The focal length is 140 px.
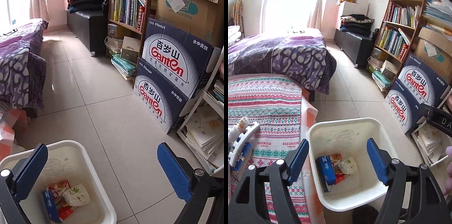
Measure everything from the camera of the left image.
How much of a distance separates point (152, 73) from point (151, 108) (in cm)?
20.1

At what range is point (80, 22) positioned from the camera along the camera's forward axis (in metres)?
1.115

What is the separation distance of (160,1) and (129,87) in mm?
579

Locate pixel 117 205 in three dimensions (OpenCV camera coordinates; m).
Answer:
(0.025, 0.349, 0.413)

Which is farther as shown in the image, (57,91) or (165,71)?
(57,91)

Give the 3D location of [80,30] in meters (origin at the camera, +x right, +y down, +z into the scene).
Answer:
(-0.328, -0.862, 1.216)

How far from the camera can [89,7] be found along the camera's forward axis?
1.238 m

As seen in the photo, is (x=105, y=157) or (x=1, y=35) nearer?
(x=105, y=157)

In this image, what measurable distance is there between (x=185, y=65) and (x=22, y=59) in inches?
25.48

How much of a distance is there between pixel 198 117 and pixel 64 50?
134.6 centimetres

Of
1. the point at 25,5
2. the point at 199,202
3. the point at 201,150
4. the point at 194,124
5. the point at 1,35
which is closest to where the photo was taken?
the point at 199,202

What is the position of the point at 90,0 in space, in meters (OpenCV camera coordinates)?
(-0.237, -1.351, 1.216)

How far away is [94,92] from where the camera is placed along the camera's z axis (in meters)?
0.826

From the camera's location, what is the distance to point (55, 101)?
2.423 ft

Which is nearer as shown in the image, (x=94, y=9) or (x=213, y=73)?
(x=213, y=73)

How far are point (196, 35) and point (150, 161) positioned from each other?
546 mm

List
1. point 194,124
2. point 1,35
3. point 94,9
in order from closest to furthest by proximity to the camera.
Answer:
point 194,124 → point 1,35 → point 94,9

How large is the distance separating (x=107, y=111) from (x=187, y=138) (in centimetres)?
43.9

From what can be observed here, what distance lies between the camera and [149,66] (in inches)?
25.33

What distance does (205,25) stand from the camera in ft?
1.007

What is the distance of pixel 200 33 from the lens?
13.64 inches

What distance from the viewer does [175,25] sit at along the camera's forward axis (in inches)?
17.03

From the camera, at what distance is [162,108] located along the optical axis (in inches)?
24.97
